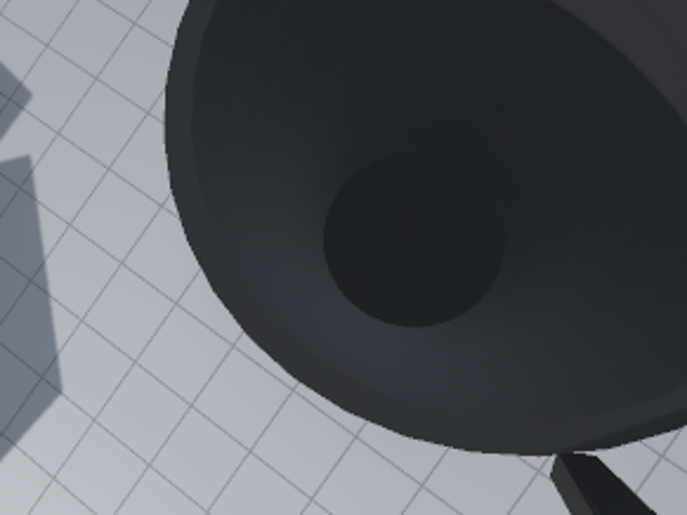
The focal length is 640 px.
Distance of the cup @ (537, 116) from the lens?

Around 12.2 centimetres.

What is the depth value of the surface at (423, 466)?

15.3 centimetres.

camera to the surface at (341, 487) distance pls

That's 15.2 centimetres.

Say the depth of the surface at (402, 190).

It's roughly 15.7 centimetres from the lens.

